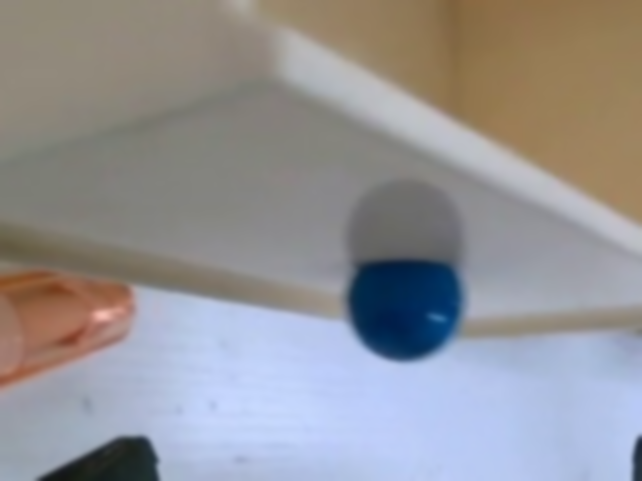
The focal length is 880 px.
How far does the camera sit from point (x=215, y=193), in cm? 9.7
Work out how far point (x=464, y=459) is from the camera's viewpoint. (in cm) 37.1
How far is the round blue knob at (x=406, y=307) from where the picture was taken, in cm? 13.4
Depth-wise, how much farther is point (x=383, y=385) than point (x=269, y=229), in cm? 21.7
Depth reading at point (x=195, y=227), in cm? 11.5
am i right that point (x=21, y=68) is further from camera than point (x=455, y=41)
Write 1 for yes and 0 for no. 0
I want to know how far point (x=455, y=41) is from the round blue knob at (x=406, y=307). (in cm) 11.1
